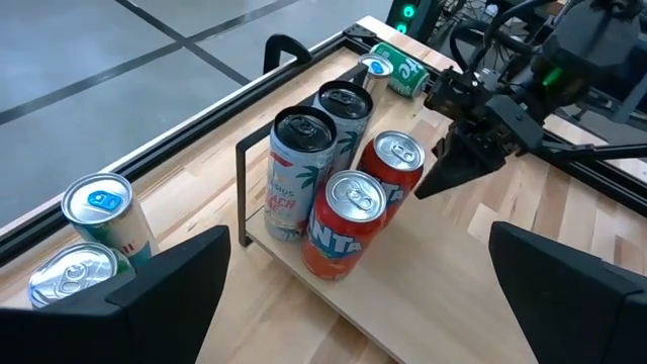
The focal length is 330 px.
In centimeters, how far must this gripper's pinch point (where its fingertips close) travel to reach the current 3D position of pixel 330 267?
23.8

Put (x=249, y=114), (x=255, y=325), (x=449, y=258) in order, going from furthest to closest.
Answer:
(x=249, y=114) > (x=449, y=258) > (x=255, y=325)

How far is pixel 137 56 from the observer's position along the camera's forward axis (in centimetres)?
192.7

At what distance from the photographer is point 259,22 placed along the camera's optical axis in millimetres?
2421

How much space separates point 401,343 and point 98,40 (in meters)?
2.38

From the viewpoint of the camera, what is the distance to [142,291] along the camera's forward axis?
64 millimetres

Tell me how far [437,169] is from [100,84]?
1986 mm

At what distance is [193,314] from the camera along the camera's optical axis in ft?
0.27

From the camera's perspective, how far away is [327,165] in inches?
11.37

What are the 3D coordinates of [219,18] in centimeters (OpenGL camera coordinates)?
(-76.4, 120.0, -235.1)

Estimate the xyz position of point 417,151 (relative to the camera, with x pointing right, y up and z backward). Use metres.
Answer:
(0.092, 0.034, -0.331)

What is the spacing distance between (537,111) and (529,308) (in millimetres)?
318

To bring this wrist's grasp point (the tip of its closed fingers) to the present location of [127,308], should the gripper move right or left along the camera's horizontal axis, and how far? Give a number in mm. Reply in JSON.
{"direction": "left", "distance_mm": 46}

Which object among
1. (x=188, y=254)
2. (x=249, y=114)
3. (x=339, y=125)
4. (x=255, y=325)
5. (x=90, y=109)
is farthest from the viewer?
(x=90, y=109)

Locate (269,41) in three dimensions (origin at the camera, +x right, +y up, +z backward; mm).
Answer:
(-113, 288, -657)

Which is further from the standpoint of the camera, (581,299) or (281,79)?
(281,79)

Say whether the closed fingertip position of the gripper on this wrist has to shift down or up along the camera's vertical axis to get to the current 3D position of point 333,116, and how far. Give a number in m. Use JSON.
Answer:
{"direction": "up", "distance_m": 0.080}

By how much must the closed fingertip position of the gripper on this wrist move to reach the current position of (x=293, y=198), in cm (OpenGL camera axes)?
(-4.0, 0.6, -19.9)

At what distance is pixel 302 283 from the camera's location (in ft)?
1.32

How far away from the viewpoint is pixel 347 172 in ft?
0.99

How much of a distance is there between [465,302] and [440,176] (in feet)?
0.52

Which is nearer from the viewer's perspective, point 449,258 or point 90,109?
point 449,258

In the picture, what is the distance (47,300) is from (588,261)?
1.023ft

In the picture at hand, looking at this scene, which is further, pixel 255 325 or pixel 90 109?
pixel 90 109

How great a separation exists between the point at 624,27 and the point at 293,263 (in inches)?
14.66

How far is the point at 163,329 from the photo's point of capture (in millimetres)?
69

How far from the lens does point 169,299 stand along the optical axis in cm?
7.1
